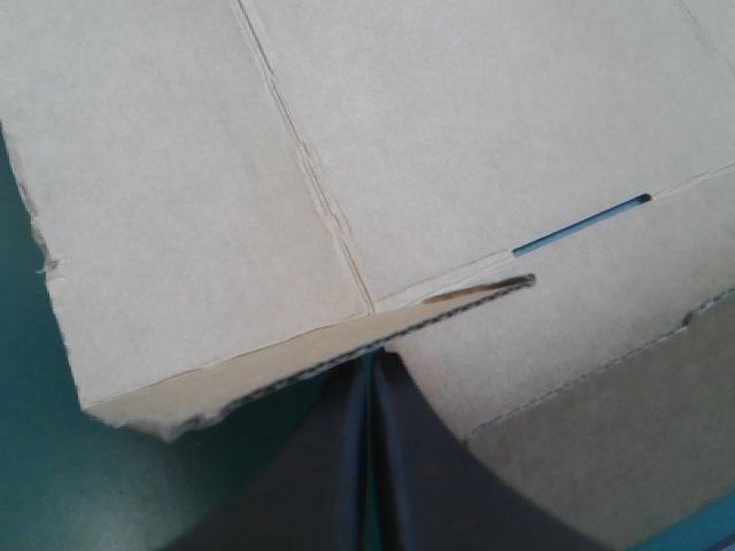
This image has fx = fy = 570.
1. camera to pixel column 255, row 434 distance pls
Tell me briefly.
The distance from the camera to pixel column 255, row 434 is 20.6 centimeters.
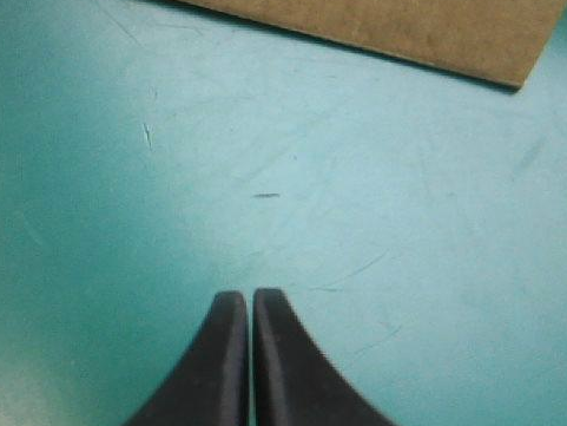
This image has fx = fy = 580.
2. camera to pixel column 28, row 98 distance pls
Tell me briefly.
The distance from the camera to pixel column 28, row 98 is 22.0 centimeters.
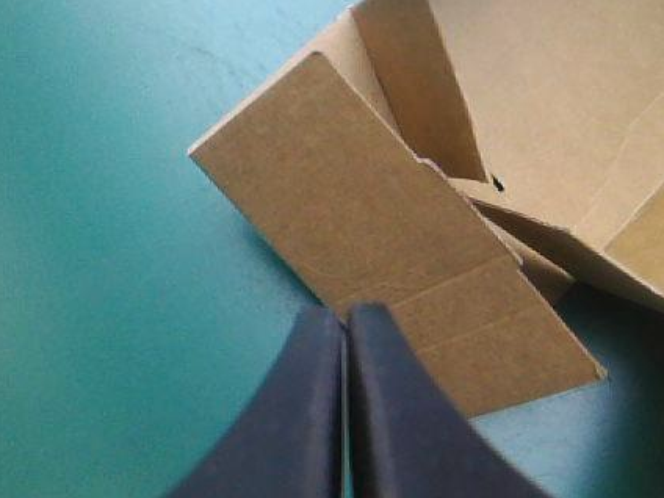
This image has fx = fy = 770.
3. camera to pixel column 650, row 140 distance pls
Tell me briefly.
The distance from the camera to pixel column 650, row 140 is 38.4 centimeters.
